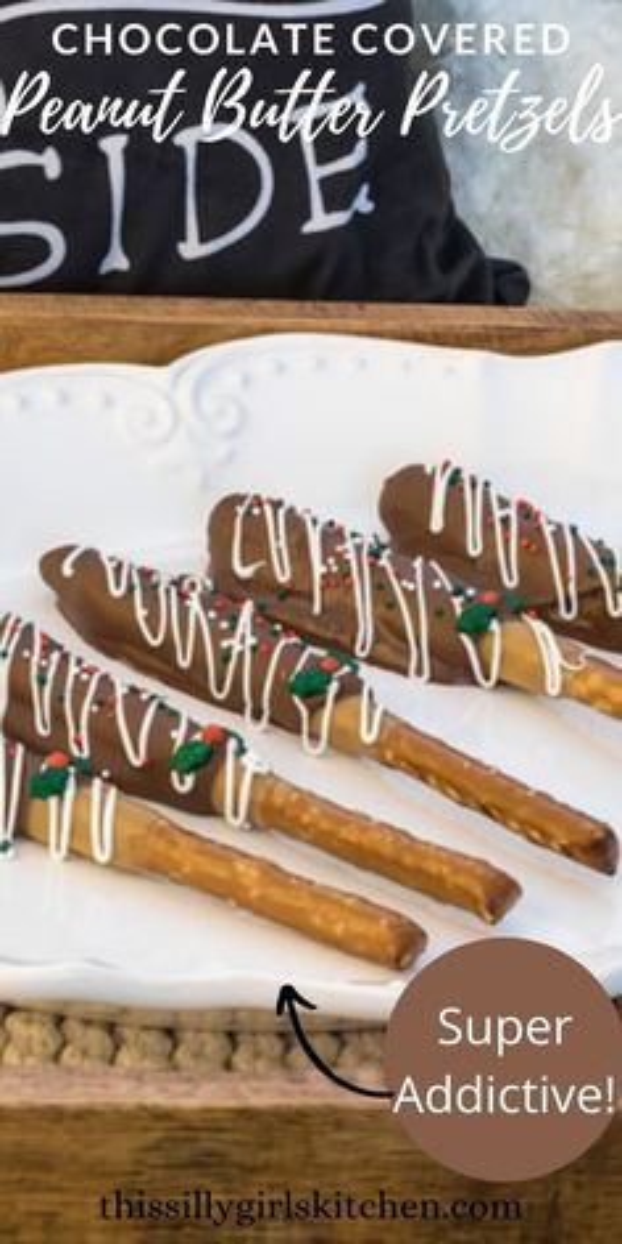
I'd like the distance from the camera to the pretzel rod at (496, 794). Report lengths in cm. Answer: 82.1
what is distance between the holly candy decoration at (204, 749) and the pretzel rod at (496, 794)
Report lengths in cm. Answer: 8.2
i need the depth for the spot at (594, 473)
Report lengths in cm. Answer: 98.5
